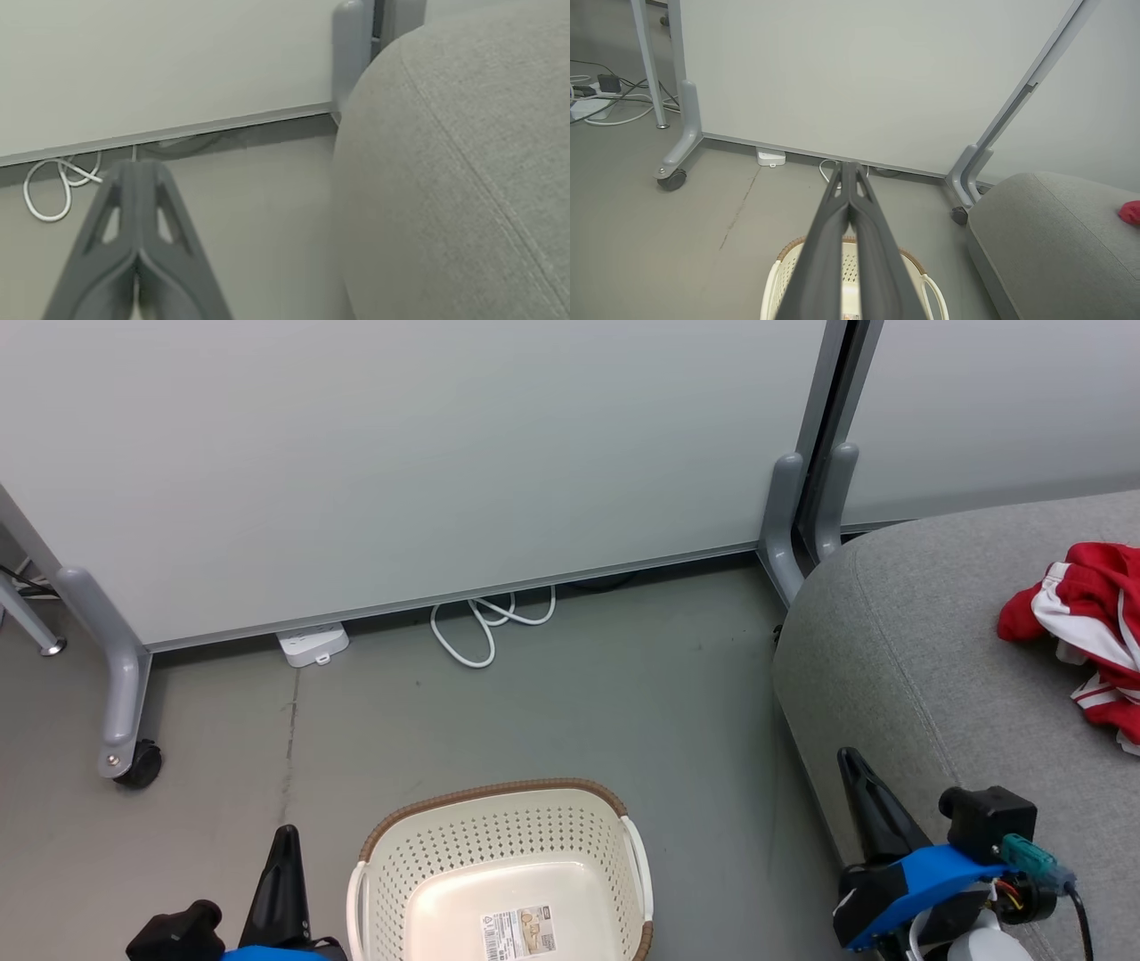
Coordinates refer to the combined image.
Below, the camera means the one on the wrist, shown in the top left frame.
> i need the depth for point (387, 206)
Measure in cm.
Somewhere near 38.2 centimetres.
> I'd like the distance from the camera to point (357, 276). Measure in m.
About 0.461 metres.
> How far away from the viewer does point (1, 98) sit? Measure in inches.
27.0 inches or so.
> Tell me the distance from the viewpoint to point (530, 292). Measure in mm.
Somewhere near 266 millimetres.
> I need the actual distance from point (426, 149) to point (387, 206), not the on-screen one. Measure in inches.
Roughly 2.0 inches in a straight line.
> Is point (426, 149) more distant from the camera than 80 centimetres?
No.
